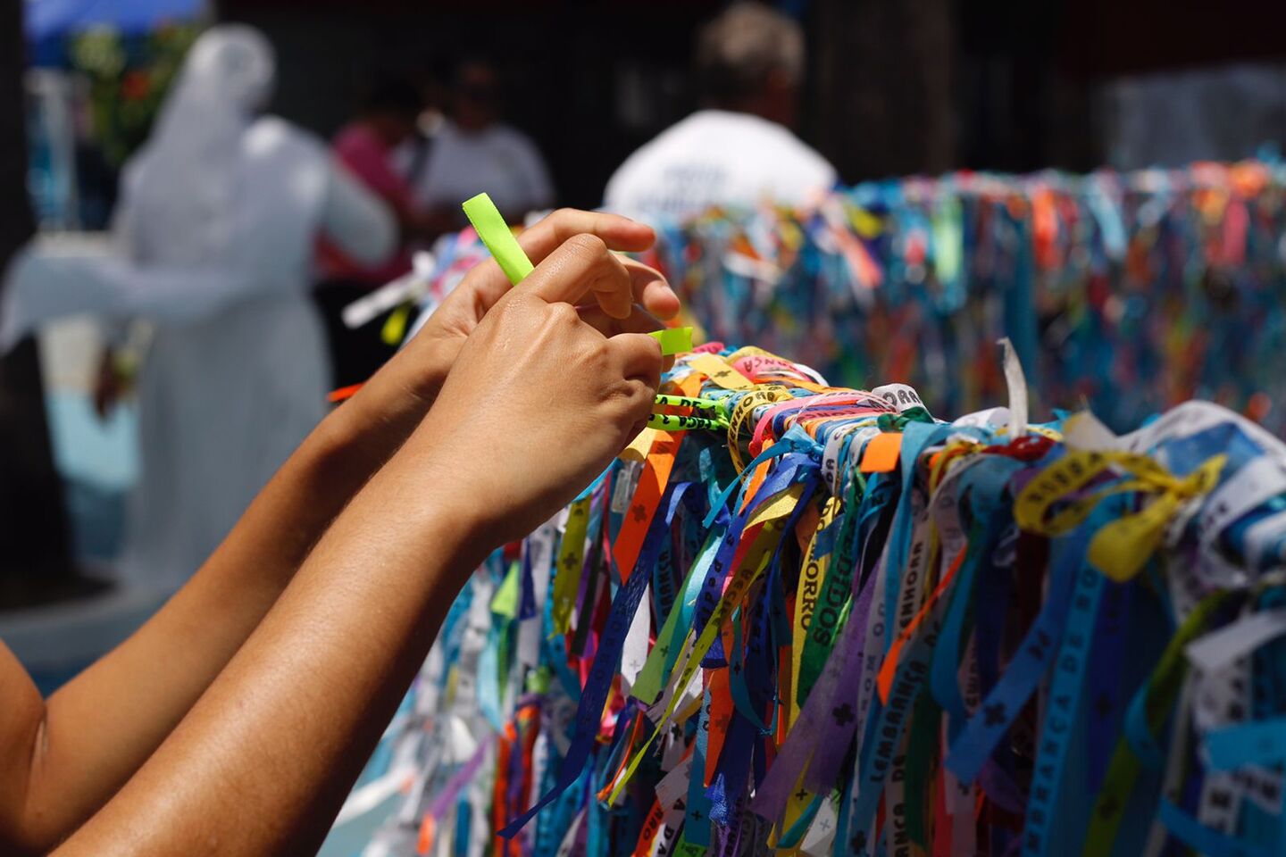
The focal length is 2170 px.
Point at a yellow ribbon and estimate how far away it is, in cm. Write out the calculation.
Location: (1119, 534)
Endpoints: (1014, 512), (1216, 482)
Size in pixels = √((1216 − 1014)² + (512 − 482)²) = 204 px
Real size ≈ 11.0 cm
Depth = focal length × real size / size in pixels = 2170 × 11.0 / 204 = 117.0 cm
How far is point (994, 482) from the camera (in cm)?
122.3
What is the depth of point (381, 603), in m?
1.300
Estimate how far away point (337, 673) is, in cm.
128.7
